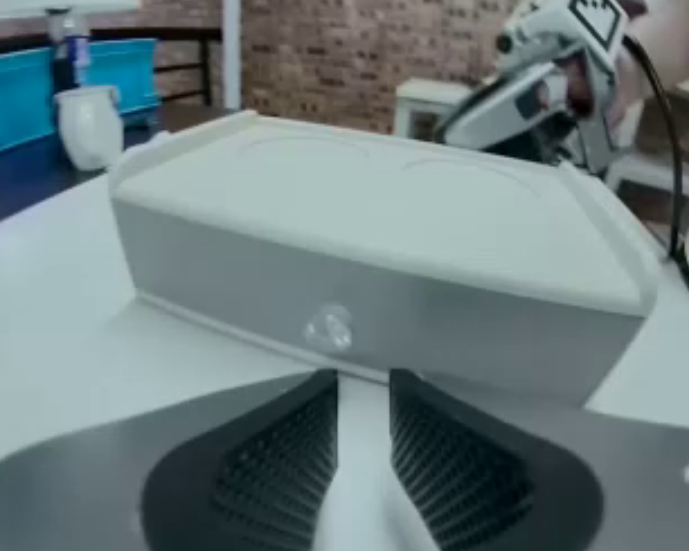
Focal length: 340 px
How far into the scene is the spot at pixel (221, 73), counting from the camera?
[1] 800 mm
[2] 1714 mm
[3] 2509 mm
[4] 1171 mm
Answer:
[2] 1714 mm
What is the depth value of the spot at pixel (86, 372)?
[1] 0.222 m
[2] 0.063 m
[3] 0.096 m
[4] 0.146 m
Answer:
[4] 0.146 m
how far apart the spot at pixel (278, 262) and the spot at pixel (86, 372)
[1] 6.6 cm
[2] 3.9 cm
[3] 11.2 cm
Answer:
[3] 11.2 cm
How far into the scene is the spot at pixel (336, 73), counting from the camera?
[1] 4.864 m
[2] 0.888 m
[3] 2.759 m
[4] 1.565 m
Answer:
[4] 1.565 m
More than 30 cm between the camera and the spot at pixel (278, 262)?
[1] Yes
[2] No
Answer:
[2] No
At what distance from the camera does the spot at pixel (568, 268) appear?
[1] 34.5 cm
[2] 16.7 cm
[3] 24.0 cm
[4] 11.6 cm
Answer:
[4] 11.6 cm
